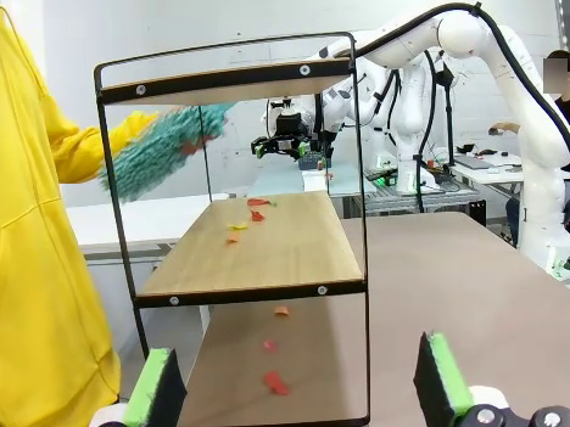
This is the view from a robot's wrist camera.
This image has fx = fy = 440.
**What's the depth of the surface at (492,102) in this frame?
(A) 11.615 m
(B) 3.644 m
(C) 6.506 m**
B

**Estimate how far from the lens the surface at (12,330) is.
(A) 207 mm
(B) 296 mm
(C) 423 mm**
C

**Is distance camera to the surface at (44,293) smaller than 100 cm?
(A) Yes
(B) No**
A

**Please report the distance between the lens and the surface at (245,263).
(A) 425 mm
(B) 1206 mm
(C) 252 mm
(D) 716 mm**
A

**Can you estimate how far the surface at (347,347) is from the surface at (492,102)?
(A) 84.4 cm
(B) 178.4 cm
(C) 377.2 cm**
C

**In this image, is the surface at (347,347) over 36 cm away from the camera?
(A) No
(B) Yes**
B

